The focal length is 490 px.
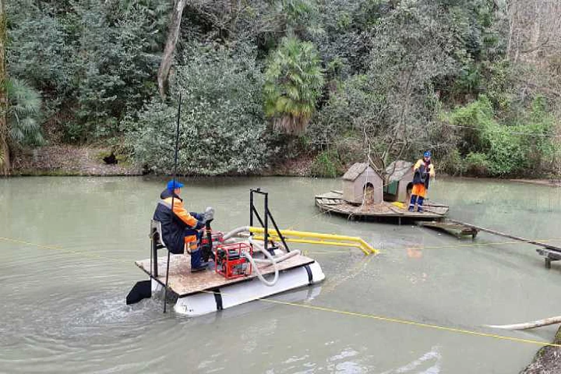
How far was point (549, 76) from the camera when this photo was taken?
22312 millimetres

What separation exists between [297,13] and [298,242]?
14652mm

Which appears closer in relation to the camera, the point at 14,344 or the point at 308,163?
the point at 14,344

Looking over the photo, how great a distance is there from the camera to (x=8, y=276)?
7562 millimetres

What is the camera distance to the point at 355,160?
20.0m

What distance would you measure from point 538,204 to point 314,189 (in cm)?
690

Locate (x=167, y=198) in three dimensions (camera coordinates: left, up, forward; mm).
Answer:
(1407, -149, 6148)

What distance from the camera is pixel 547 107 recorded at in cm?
2119

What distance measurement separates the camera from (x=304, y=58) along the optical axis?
1811 cm

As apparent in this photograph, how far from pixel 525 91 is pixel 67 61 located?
20.1 metres

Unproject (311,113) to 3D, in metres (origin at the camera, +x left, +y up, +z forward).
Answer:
(-1.17, 2.77, 18.52)

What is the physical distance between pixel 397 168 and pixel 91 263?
27.7ft

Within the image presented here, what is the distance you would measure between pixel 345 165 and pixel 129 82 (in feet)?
31.5

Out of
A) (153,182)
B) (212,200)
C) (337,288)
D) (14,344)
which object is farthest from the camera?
(153,182)

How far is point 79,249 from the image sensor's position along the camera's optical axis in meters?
9.04

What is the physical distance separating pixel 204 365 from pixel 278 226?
621 centimetres

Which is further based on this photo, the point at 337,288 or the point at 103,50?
the point at 103,50

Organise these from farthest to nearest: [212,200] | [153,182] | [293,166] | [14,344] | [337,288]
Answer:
[293,166] > [153,182] > [212,200] > [337,288] > [14,344]

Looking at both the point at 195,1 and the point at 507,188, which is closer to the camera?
the point at 507,188

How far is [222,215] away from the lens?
12195mm

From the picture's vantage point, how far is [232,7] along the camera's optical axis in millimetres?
22344

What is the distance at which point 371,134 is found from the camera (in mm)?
18703

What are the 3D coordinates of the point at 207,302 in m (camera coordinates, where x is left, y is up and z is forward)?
(0.94, -1.48, 6.36)
